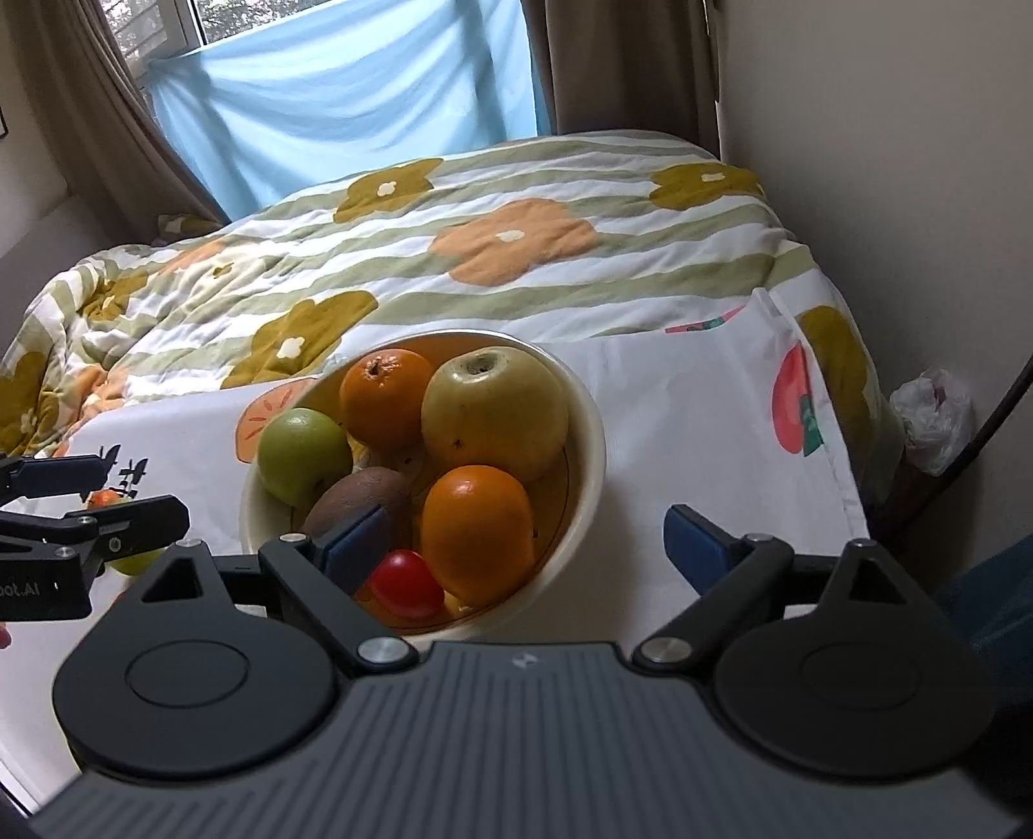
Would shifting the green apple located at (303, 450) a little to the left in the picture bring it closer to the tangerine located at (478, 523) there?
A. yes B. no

B

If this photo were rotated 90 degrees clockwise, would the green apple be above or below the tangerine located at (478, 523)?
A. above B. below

A

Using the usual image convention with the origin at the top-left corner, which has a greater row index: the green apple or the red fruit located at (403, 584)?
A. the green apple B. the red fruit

B

